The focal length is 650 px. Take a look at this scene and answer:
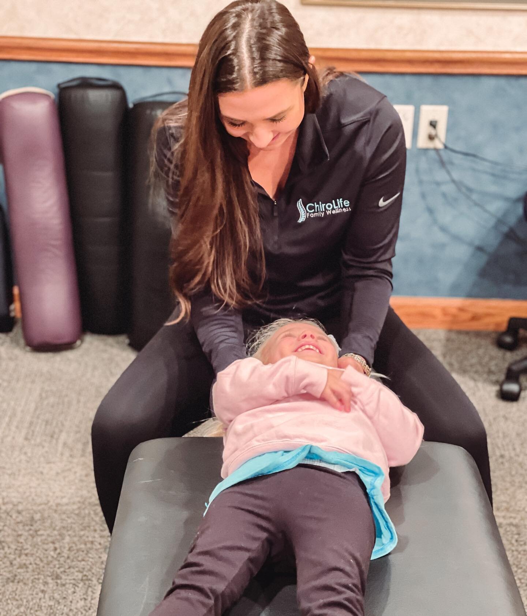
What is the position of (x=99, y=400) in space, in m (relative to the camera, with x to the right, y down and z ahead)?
(-0.49, 0.28, 1.95)

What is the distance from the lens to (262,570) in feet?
3.08

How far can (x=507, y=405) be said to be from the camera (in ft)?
6.42

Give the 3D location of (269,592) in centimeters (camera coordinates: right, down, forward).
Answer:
(1, 39, 90)

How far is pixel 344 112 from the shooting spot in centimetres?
122

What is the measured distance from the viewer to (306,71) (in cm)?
108

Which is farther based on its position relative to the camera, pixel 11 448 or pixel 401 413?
pixel 11 448

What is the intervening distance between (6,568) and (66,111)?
134 centimetres

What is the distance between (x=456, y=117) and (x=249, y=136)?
48.7 inches

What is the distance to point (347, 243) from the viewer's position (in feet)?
4.45

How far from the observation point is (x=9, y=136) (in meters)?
2.01

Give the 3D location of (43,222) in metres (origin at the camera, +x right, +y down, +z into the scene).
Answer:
(-0.71, -0.27, 2.08)

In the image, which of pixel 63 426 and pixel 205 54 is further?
pixel 63 426

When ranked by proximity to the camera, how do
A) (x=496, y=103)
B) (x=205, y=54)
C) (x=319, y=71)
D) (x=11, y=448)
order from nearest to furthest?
(x=205, y=54) → (x=319, y=71) → (x=11, y=448) → (x=496, y=103)

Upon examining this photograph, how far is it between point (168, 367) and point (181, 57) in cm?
118

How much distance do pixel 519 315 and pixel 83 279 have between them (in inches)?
61.2

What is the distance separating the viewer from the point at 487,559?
36.9 inches

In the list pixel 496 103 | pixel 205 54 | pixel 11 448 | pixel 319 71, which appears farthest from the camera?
pixel 496 103

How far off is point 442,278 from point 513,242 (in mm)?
266

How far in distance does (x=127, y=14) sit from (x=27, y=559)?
1.56 metres

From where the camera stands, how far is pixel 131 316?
2.15 meters

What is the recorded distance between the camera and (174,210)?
1.33 m

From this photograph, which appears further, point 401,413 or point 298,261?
point 298,261
